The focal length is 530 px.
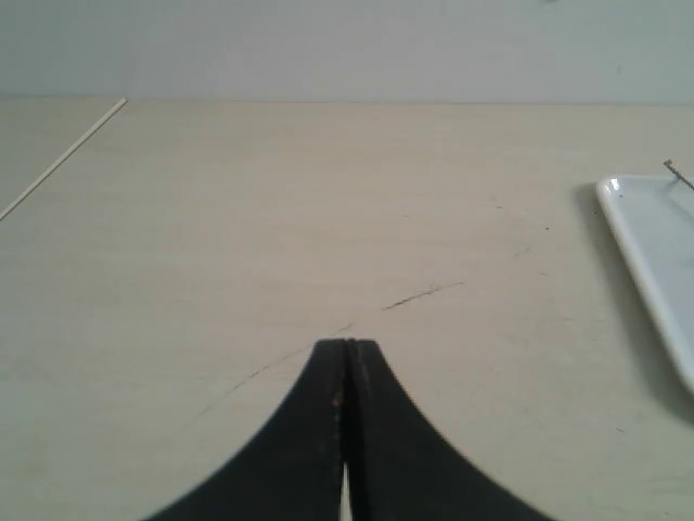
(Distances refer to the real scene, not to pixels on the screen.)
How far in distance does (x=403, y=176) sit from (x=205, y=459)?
32.6 cm

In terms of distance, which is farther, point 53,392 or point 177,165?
point 177,165

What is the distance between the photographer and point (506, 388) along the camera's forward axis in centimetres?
32.1

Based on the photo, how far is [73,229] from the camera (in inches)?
18.47

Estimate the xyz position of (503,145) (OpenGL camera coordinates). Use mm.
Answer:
(169, 96, -570)

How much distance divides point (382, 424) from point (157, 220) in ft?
1.421

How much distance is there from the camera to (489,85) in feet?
2.124

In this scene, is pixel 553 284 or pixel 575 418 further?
pixel 553 284

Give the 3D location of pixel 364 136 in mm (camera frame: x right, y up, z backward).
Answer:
(22, 112, -600)

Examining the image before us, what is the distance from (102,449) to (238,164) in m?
0.323

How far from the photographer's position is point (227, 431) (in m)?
0.303

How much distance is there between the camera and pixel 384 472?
0.069 meters

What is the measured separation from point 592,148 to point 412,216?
23.0 centimetres

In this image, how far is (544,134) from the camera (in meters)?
0.591

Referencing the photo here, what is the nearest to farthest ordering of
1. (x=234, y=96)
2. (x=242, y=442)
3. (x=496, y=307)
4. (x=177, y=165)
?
(x=242, y=442) → (x=496, y=307) → (x=177, y=165) → (x=234, y=96)

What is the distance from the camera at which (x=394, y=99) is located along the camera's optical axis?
671mm

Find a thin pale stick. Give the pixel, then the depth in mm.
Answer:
[60, 162], 571 mm

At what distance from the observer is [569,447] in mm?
289
